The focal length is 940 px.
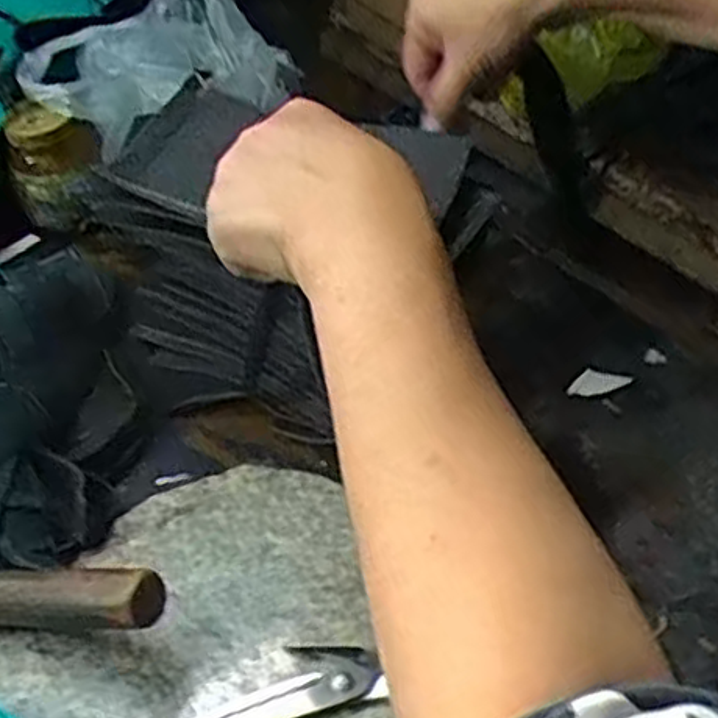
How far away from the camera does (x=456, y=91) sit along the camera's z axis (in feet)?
1.65

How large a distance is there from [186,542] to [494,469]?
10.97 inches

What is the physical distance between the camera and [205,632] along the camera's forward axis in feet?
1.55

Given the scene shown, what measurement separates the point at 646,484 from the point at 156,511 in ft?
0.91

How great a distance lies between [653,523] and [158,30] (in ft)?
1.73

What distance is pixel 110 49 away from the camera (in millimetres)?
685

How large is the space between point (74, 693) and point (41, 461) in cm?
13.6

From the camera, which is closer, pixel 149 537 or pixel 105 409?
pixel 149 537

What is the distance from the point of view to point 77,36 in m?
0.77

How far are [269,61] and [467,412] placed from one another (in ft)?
1.85

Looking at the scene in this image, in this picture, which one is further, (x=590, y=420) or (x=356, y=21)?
(x=356, y=21)

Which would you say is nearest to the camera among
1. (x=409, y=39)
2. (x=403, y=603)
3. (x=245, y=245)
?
(x=403, y=603)

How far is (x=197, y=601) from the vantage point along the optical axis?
0.49 m

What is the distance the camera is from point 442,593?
0.26 m

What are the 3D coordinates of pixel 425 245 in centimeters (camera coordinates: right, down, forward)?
(2.3, -4.0, 33.2)

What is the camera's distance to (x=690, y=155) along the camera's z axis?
115.7cm

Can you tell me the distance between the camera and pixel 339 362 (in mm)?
320

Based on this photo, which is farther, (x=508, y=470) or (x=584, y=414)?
(x=584, y=414)

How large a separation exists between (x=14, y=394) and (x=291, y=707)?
0.834 ft

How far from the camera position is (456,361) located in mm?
306

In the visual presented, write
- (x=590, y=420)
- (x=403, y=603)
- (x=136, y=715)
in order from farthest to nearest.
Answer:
(x=590, y=420) > (x=136, y=715) > (x=403, y=603)

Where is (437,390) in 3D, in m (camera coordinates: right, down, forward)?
(0.025, 0.010, 0.300)

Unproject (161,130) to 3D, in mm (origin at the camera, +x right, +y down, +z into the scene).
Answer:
(-106, -122, 503)
